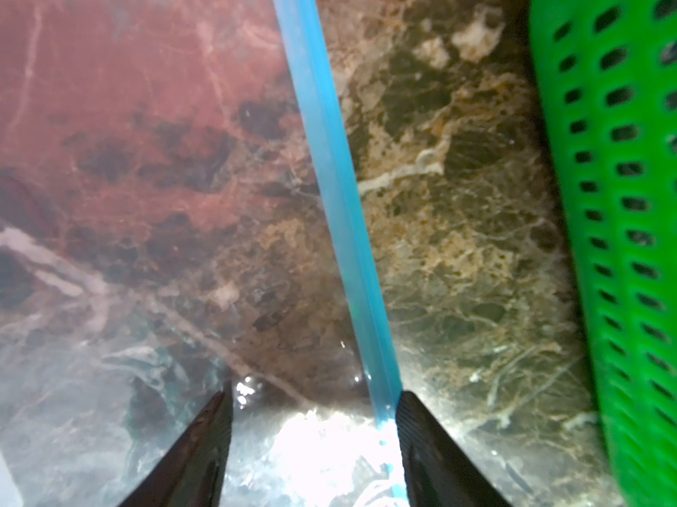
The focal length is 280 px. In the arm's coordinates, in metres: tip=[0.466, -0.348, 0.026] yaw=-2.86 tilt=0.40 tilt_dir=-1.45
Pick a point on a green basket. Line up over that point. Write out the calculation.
Green basket: pixel (628, 58)
Where the gripper would land: (312, 400)
Error right in the picture ~ 0.060 m
Error up in the picture ~ 0.087 m
Picture right, in the arm's axes = (cos(yaw), sin(yaw)) = (cos(-2.86), sin(-2.86)) = (-0.961, -0.278)
Picture up, in the arm's axes = (-sin(yaw), cos(yaw)) = (0.278, -0.961)
Move = error right * picture right + error up * picture up = 0.060 * (-0.961, -0.278) + 0.087 * (0.278, -0.961) = (-0.033, -0.100) m
Target = tip + move = (0.466, -0.348) + (-0.033, -0.100) = (0.433, -0.448) m
Distance to move = sqrt((-0.033)**2 + (-0.100)**2) = 0.105 m
Lined up before moving (within 0.02 m)? 0.105 >= 0.02, so no
